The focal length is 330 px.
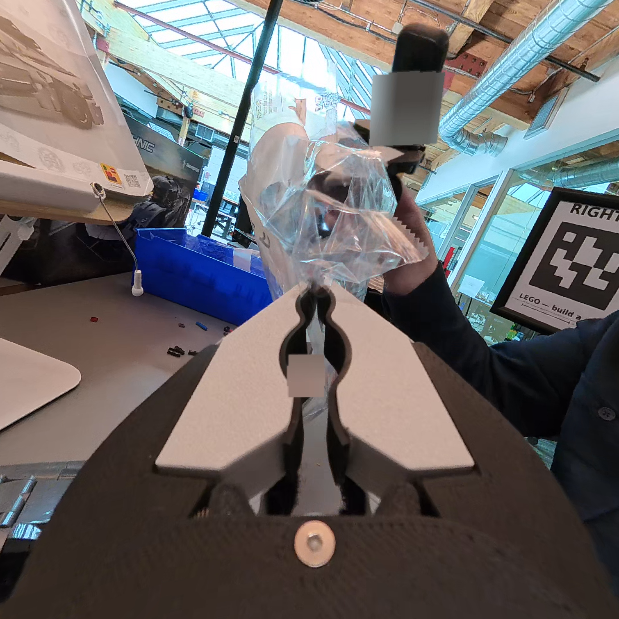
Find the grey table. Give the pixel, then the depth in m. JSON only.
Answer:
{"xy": [51, 317], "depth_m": 0.406}

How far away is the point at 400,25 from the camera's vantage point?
363.5cm

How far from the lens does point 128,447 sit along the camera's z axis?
0.068 metres

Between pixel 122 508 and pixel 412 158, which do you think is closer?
pixel 122 508

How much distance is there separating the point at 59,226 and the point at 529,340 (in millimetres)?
665

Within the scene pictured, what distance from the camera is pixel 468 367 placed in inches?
16.47

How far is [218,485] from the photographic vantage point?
2.42 inches

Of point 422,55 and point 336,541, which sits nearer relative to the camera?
point 336,541

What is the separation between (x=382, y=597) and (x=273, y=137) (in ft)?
0.505

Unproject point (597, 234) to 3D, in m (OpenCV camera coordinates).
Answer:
(0.602, -0.155, 0.673)

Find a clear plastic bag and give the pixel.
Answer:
(328, 211)

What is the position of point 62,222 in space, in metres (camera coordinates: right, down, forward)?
(-0.337, -0.119, 0.466)

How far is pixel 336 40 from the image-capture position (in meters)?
3.802

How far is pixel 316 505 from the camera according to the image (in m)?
0.279

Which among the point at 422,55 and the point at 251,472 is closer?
the point at 251,472

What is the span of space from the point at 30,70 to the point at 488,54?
4.815 m

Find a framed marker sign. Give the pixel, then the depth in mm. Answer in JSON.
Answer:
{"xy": [579, 258], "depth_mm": 694}

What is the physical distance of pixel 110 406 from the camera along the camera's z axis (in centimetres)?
30.1

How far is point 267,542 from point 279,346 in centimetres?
5.1

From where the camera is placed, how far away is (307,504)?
0.911 ft
